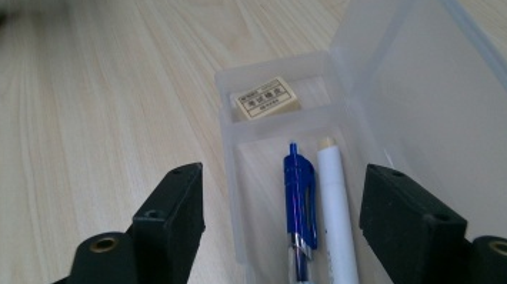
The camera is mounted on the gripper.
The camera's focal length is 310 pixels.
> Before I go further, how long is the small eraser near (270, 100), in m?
0.033
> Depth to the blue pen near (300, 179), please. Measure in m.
0.161
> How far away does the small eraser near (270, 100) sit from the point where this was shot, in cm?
18.5
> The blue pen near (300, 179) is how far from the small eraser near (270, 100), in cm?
5.3
